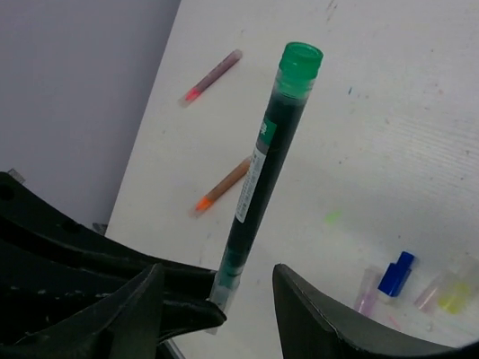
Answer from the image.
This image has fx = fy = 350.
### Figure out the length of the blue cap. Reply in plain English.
My estimate is 34 mm.

